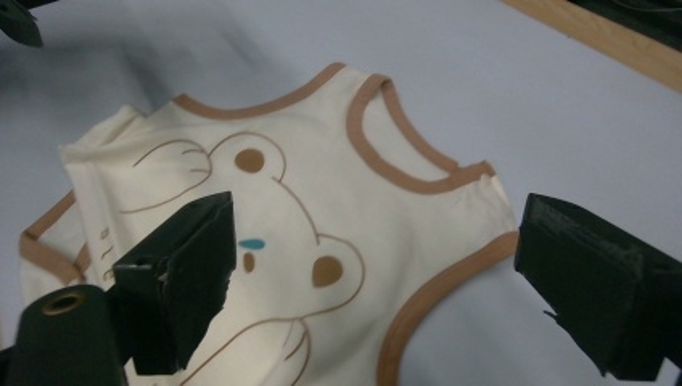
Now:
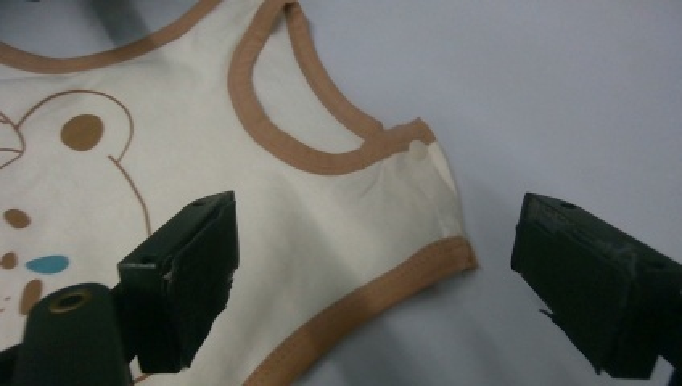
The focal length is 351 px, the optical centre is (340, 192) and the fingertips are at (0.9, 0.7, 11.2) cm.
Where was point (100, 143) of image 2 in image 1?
[264, 169]
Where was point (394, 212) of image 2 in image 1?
[475, 217]
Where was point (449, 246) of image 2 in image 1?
[510, 237]
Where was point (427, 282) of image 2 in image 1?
[495, 260]
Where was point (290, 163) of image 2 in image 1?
[400, 186]
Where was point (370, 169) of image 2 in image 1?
[456, 191]
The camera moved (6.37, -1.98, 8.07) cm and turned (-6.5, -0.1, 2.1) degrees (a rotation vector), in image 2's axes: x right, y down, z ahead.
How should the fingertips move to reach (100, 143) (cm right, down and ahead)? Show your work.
Same point in image 1: (264, 169)
Lens distortion: small
With the camera's turn undone = (264, 169) rotated by (6.5, 0.1, -2.1) degrees = (262, 131)
Parallax in x = 262 - 100 = 162 px
Pixels from centre = 262 - 340 = -78 px
Depth = (focal length * move right - pixels from centre * move ahead) / parallax = (351 * 6.37 - (-78) * 8.07) / 162 = (2235.87 - (-629.46)) / 162 = 2865.33 / 162 = 17.7 cm
Right of the camera = (x - centre x) * depth / focal length = (100 - 340) * 17.7 / 351 = -12.1 cm
Down from the camera = (y - centre y) * depth / focal length = (143 - 192) * 17.7 / 351 = -2.5 cm
Offset = (right, down, depth) - fingertips = (-12.1, -2.5, 17.7) - (0.9, 0.7, 11.2) = (-13.0, -3.2, 6.5) cm
Between the fingers? no
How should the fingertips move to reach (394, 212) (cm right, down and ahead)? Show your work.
Same point in image 1: (475, 217)
Lens distortion: small
With the camera's turn undone = (475, 217) rotated by (6.5, 0.1, -2.1) degrees = (476, 172)
Parallax in x = 476 - 394 = 82 px
Pixels from centre = 476 - 340 = 136 px
Depth = (focal length * move right - pixels from centre * move ahead) / parallax = (351 * 6.37 - 136 * 8.07) / 82 = (2235.87 - 1097.52) / 82 = 1138.35 / 82 = 13.9 cm
Right of the camera = (x - centre x) * depth / focal length = (394 - 340) * 13.9 / 351 = 2.1 cm
Down from the camera = (y - centre y) * depth / focal length = (212 - 192) * 13.9 / 351 = 0.8 cm
Offset = (right, down, depth) - fingertips = (2.1, 0.8, 13.9) - (0.9, 0.7, 11.2) = (1.2, 0.1, 2.7) cm
Between the fingers? no
